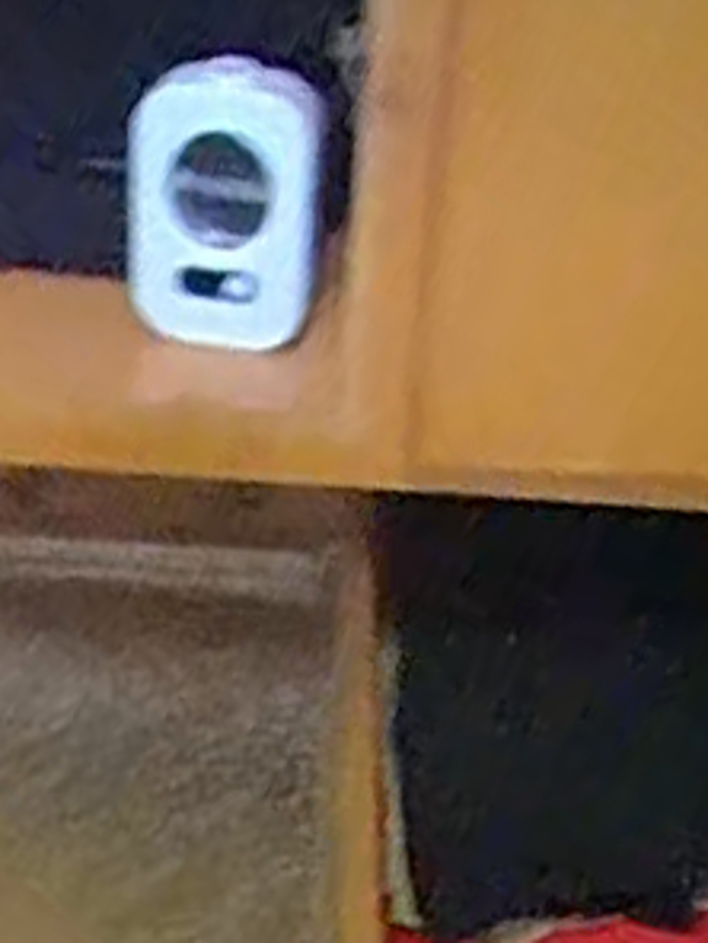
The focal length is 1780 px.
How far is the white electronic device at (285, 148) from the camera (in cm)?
69.2
